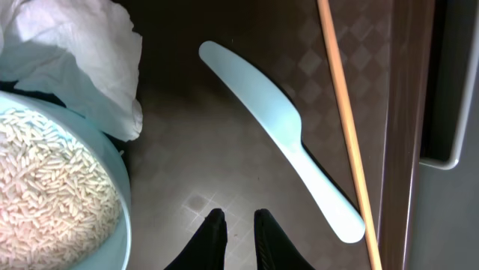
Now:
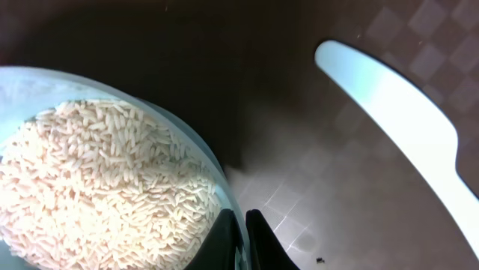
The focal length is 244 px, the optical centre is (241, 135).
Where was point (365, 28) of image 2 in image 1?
[236, 35]
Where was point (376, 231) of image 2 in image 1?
[253, 194]
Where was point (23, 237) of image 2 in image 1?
out of view
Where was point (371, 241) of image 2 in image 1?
[250, 202]
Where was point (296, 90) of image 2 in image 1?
[185, 77]
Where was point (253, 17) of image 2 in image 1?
[149, 17]
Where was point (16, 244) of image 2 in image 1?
out of view
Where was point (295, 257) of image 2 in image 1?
[189, 216]
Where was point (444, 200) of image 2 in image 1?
[300, 168]
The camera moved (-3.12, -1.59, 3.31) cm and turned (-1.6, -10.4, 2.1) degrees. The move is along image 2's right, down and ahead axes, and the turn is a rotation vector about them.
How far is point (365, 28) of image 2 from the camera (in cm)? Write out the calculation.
Same point in image 1: (236, 35)
Lens distortion: small
Corrected for the turn = (236, 35) rotated by (1.6, 10.4, -2.1) degrees = (277, 25)
Parallax in x = 277 - 365 = -88 px
Pixels from centre = 277 - 241 = 36 px
Depth = (focal length * move right - pixels from centre * move ahead) / parallax = (244 * (-3.12) - 36 * 3.31) / (-88) = (-761.28 - 119.16) / (-88) = -880.44 / (-88) = 10.0 cm
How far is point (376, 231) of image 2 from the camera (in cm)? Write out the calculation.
Same point in image 1: (253, 194)
Lens distortion: small
Corrected for the turn = (253, 194) rotated by (1.6, 10.4, -2.1) degrees = (300, 187)
Parallax in x = 300 - 376 = -76 px
Pixels from centre = 300 - 241 = 59 px
Depth = (focal length * move right - pixels from centre * move ahead) / parallax = (244 * (-3.12) - 59 * 3.31) / (-76) = (-761.28 - 195.29) / (-76) = -956.57 / (-76) = 12.6 cm
